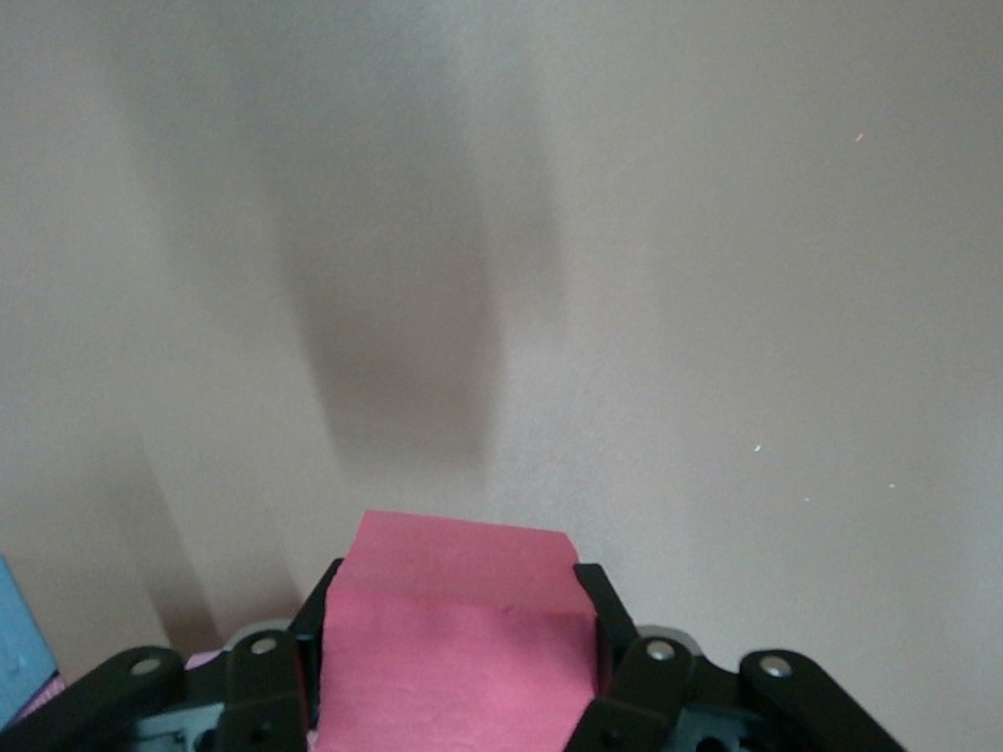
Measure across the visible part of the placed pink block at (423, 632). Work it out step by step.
Real size ≈ 5.4 cm
Opposite edges: (325, 632), (594, 632)
Size in pixels = 594 - 325 = 269 px
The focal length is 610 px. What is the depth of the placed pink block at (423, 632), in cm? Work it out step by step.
Depth = focal length * real size / size in pixels = 610 * 5.4 / 269 = 12.2 cm
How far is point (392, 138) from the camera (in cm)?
22.6
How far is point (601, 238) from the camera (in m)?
0.24
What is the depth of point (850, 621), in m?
0.30
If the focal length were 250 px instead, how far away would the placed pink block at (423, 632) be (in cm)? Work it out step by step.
Depth = focal length * real size / size in pixels = 250 * 5.4 / 269 = 5.0 cm
